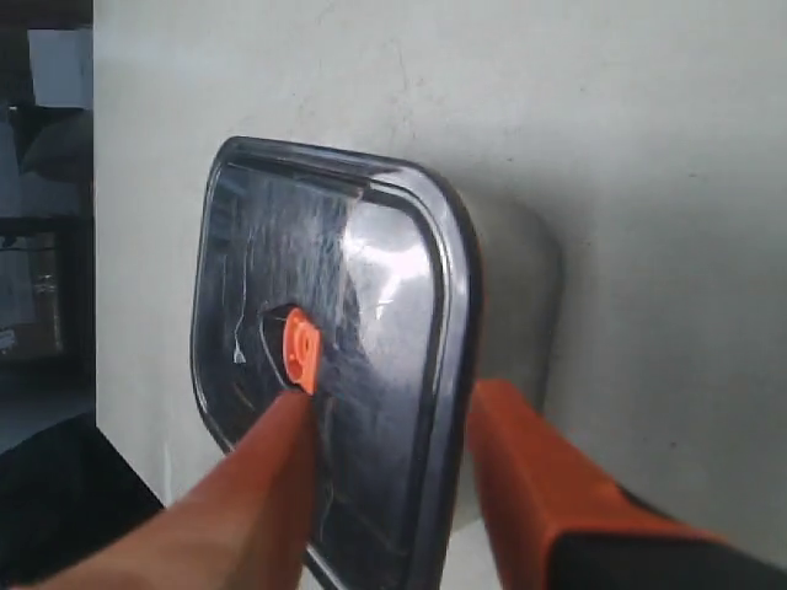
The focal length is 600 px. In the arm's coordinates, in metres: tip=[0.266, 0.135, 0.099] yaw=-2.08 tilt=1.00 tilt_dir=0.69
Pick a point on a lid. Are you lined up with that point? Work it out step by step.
Lid: pixel (321, 283)
Where the gripper would land if it went straight down: (714, 372)
Offset right in the picture: about -0.112 m
Offset up in the picture: about 0.022 m
Picture right, in the arm's axes = (cos(yaw), sin(yaw)) = (cos(-2.08), sin(-2.08)) = (-0.487, -0.873)
Picture up, in the arm's axes = (-sin(yaw), cos(yaw)) = (0.873, -0.487)
Move = offset right * picture right + offset up * picture up = -0.112 * (-0.487, -0.873) + 0.022 * (0.873, -0.487) = (0.074, 0.087) m
Target = tip + move = (0.266, 0.135) + (0.074, 0.087) = (0.340, 0.222) m
Length of the move = sqrt(0.074^2 + 0.087^2) = 0.114 m
Lined up (within 0.02 m)? 0.114 >= 0.02, so no
